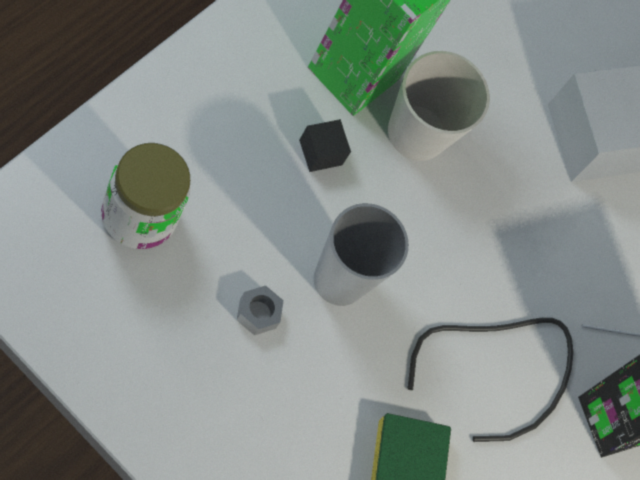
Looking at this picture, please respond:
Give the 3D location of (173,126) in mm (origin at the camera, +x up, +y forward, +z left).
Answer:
(111, 1661, 143)

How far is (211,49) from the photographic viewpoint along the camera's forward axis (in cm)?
169.9

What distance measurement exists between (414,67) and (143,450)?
44.8 cm

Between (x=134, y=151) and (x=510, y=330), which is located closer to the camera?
(x=134, y=151)

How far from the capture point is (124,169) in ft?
5.009

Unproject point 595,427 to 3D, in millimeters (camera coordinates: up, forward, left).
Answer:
(-181, 1642, -265)

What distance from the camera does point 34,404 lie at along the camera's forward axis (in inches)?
91.50

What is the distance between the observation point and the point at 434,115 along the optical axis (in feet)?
5.672

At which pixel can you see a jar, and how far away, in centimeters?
[146,195], 152.3 centimeters

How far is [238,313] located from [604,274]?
1.253ft

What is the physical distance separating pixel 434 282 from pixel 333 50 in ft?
0.810

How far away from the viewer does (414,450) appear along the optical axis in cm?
157.8

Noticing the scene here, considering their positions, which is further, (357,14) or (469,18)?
(469,18)

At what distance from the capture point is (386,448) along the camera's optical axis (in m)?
1.573

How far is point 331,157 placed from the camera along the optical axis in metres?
1.656

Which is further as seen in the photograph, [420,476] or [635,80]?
[635,80]

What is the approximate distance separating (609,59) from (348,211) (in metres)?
0.414

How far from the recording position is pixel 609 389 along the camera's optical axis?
1.597 m
